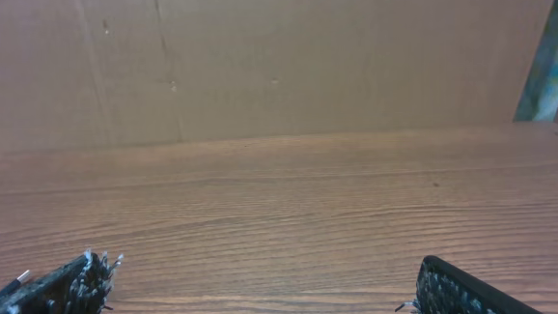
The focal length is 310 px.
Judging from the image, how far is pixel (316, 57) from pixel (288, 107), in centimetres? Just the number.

10.6

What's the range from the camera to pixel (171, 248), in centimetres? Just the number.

36.0

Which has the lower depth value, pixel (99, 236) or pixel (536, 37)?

pixel (99, 236)

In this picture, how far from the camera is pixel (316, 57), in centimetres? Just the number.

57.0

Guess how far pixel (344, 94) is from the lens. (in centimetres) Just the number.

60.1

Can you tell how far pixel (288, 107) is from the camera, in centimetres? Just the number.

60.9

